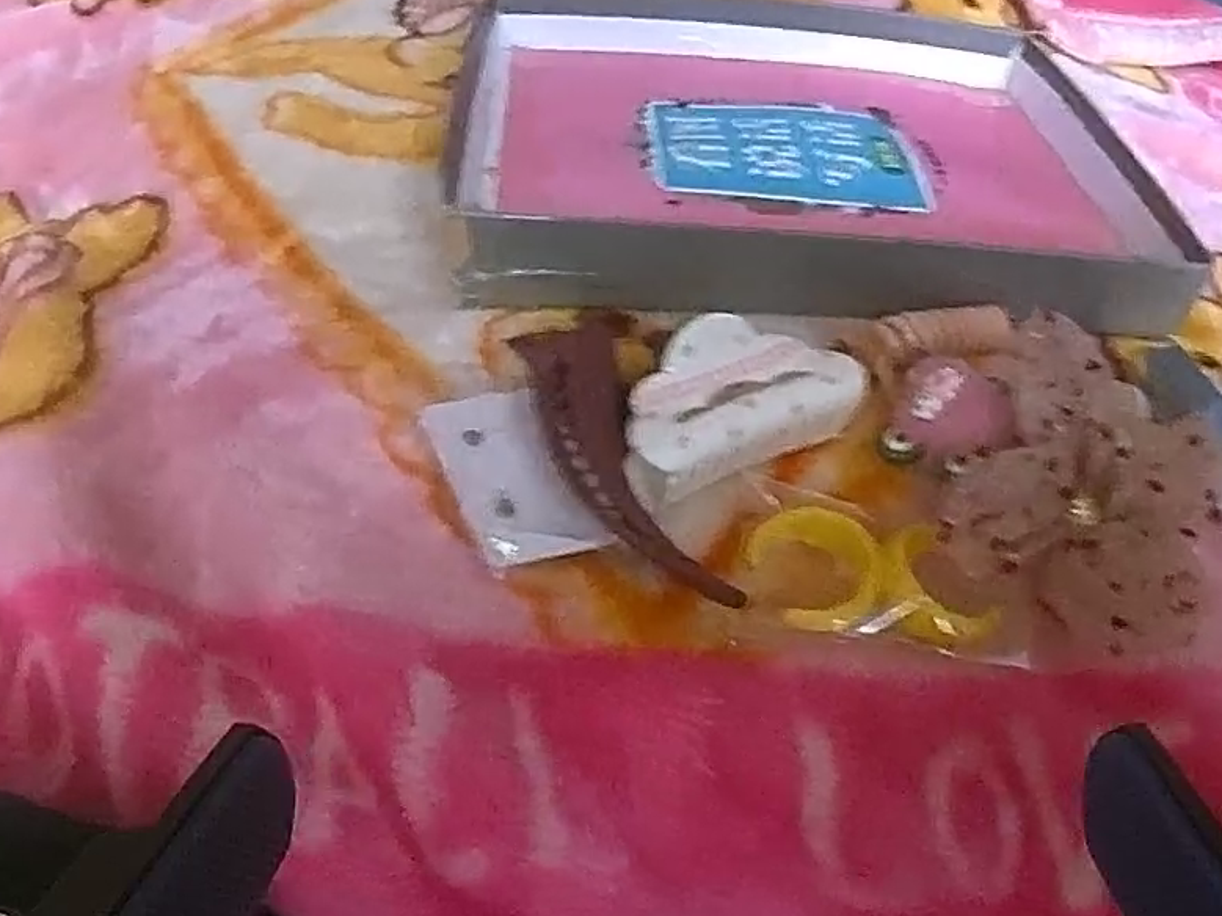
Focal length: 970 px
The way the shallow grey box at pixel (810, 284) must go, vertically in the frame, to land at the earring card is down.
The shallow grey box at pixel (810, 284), compared to the brown hair clip, appears on the right side in the image.
The brown hair clip is the target; the vertical direction the shallow grey box at pixel (810, 284) needs to travel in the image is down.
Given the location of the pink bead at pixel (943, 402), the move that brings the brown hair clip at pixel (598, 449) there in camera terms is 103 mm right, 15 mm up and 26 mm forward.
Compared with the shallow grey box at pixel (810, 284), the earring card sits to the left in the photo.
